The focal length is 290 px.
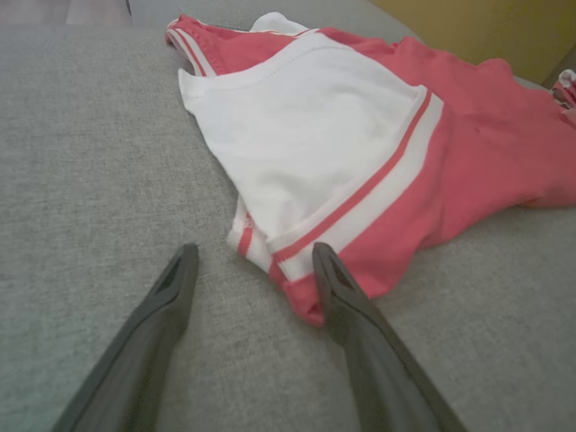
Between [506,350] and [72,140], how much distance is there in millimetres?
189

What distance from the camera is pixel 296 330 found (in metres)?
0.09

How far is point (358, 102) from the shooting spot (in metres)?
0.15

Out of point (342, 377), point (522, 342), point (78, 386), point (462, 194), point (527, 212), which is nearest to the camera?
point (78, 386)

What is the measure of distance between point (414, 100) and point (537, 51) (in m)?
0.75

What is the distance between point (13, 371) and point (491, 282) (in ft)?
0.55

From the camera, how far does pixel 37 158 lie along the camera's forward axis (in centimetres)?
10.3

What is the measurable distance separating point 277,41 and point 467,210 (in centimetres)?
15.8

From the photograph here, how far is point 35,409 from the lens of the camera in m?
0.06

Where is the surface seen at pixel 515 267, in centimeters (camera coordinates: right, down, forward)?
(10.2, 2.3, 14.1)

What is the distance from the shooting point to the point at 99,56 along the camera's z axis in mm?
170

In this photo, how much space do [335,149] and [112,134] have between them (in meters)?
0.10

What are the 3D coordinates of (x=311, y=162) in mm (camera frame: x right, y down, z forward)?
(9, -22, 125)

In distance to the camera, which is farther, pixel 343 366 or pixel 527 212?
pixel 527 212

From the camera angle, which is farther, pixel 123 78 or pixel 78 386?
pixel 123 78

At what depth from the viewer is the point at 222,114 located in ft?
0.48

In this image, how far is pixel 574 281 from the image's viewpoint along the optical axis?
0.15 m

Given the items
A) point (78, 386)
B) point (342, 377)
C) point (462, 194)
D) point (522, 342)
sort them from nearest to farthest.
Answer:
point (78, 386) < point (342, 377) < point (522, 342) < point (462, 194)

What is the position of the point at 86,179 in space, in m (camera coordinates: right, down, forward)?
(-0.076, -0.014, 0.103)

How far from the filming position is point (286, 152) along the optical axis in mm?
129

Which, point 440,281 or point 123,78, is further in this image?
point 123,78

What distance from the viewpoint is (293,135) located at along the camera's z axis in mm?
137

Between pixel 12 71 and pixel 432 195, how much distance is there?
0.22 meters
